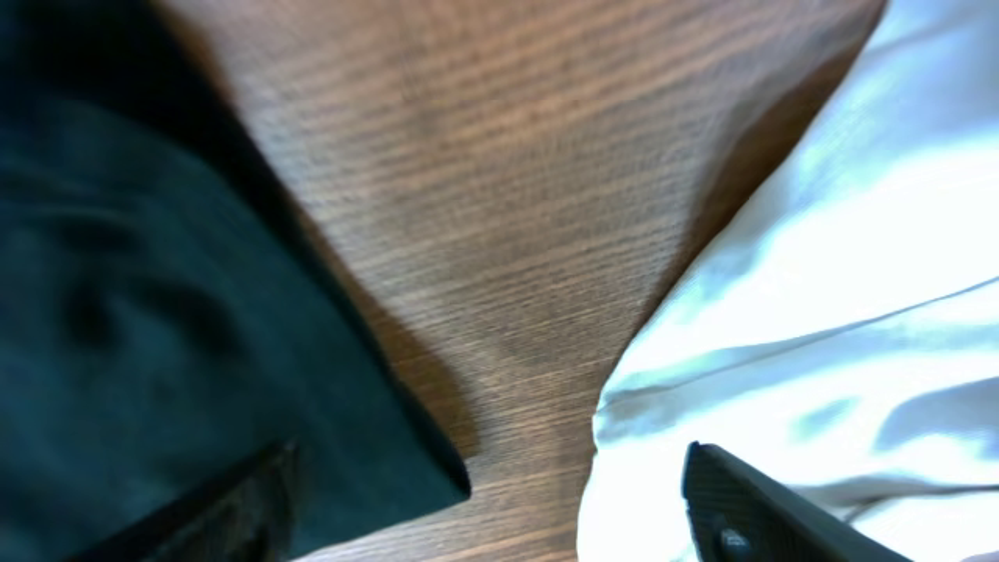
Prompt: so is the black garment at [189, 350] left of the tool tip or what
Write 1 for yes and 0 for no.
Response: 1

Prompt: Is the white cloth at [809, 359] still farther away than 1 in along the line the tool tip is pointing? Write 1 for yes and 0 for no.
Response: 1

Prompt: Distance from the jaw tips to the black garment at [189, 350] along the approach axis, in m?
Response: 0.044 m

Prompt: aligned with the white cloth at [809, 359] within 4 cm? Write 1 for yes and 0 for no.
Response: 0

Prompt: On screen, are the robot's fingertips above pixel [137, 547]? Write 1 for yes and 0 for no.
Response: 1

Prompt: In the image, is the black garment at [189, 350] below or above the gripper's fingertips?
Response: above

